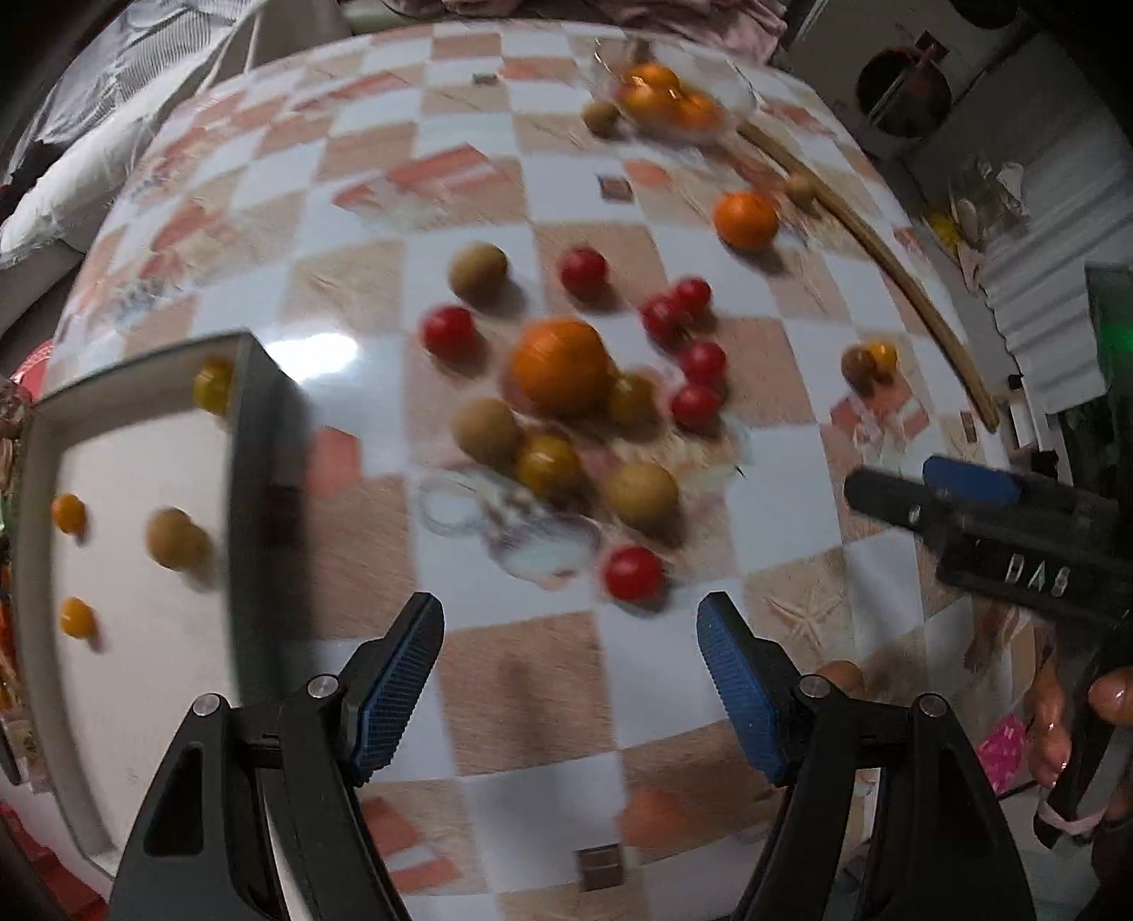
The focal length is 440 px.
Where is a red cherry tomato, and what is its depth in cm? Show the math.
Pixel: (635, 570)
Edges: (604, 573), (664, 573)
Size in pixels = 664 - 604 = 60 px
Actual size ≈ 2.2 cm
Distance from the camera = focal length × actual size / size in pixels = 440 × 2.2 / 60 = 16.1 cm
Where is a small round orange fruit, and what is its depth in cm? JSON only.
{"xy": [745, 219], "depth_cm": 19.4}
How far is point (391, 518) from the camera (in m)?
0.160
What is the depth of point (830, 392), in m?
0.207
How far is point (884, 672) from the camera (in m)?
0.178
